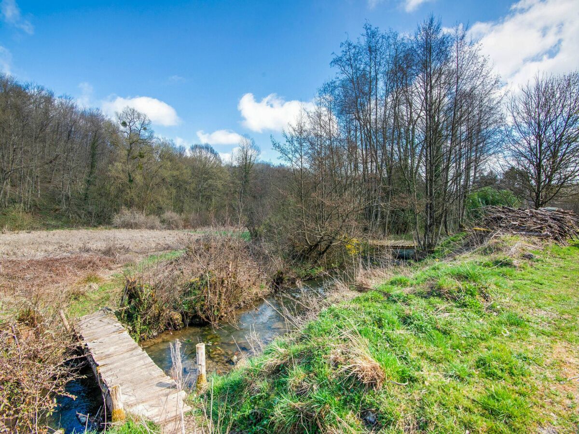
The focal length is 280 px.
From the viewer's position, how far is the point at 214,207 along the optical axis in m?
34.9

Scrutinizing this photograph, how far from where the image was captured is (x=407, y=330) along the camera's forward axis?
433 centimetres

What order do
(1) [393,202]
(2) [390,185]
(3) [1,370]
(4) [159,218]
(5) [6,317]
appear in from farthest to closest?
(4) [159,218] > (2) [390,185] > (1) [393,202] > (5) [6,317] > (3) [1,370]

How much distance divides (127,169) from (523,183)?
110 ft

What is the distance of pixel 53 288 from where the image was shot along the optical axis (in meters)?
6.93

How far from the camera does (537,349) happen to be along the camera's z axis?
369 cm

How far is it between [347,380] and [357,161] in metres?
16.9

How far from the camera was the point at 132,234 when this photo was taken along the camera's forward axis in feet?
70.8

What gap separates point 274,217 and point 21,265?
38.3ft

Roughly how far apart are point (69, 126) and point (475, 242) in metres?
39.3

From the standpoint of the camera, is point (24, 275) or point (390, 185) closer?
point (24, 275)

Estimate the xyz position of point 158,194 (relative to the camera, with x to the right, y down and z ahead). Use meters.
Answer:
(-14.57, -2.50, 31.75)

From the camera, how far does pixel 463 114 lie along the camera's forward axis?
1431 centimetres

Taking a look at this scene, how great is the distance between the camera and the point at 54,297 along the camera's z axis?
620 cm

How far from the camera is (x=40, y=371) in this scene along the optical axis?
4.19 meters

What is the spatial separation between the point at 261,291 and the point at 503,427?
30.2 ft

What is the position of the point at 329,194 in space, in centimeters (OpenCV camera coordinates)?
(228, -128, 1627)

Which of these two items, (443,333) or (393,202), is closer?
(443,333)

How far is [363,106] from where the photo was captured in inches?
760

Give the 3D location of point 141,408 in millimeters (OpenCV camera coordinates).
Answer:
(-2076, 2692, 3992)

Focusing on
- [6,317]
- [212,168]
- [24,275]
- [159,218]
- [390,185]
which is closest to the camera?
[6,317]

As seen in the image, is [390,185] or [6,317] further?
[390,185]

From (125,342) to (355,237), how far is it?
37.9ft
